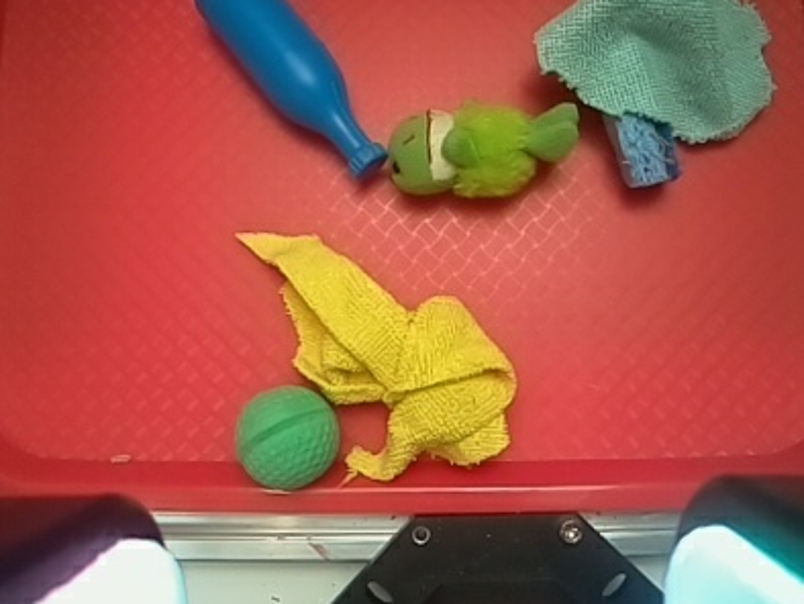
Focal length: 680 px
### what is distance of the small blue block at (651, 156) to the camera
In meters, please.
0.287 meters

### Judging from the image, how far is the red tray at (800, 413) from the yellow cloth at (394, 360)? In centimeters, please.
18.2 centimeters

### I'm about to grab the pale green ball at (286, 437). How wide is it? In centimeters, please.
4.1 centimeters

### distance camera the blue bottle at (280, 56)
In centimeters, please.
29.2 centimeters

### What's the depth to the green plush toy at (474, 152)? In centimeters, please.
27.7 centimeters

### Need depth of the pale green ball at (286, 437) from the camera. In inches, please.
10.4 inches

